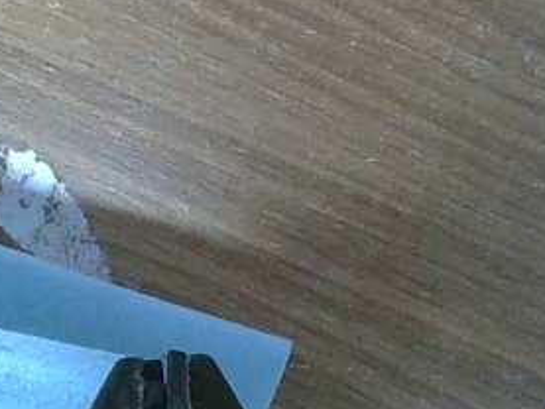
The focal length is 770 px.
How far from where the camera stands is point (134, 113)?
11.1cm

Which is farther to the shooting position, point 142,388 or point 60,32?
point 60,32

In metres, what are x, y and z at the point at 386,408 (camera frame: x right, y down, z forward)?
(0.016, 0.029, 0.116)

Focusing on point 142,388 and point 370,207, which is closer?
point 142,388

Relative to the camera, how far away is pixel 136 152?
4.40 inches

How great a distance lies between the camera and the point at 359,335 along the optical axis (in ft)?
0.375

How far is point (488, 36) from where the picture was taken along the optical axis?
10.4 cm

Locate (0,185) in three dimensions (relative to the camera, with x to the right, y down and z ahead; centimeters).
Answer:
(-4.2, -0.3, 11.5)

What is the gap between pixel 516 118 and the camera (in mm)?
106

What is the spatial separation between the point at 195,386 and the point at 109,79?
0.159 ft

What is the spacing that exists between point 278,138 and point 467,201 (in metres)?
0.027

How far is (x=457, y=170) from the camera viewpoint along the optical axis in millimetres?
108

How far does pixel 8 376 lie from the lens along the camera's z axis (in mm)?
116

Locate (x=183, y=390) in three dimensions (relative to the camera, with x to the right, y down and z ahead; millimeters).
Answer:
(-9, 19, 82)

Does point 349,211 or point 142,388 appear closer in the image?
point 142,388

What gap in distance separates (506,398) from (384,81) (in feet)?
0.155

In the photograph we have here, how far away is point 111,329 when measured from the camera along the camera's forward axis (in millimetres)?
115

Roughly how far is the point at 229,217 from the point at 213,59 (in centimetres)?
2.3

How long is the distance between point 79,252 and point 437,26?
61 mm

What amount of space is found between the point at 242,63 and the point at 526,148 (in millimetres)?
39

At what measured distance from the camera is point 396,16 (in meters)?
0.105
